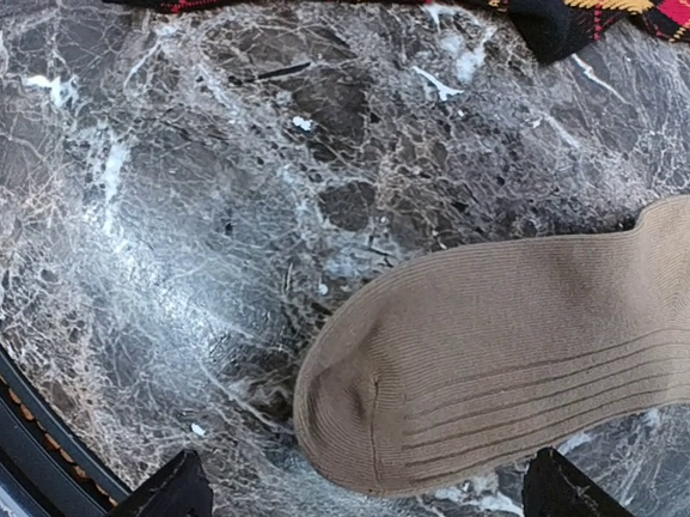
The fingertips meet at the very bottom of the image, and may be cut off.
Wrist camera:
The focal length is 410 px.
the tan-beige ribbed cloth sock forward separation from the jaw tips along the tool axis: 48 mm
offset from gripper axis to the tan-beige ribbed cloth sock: 40 mm to the right / 10 mm up
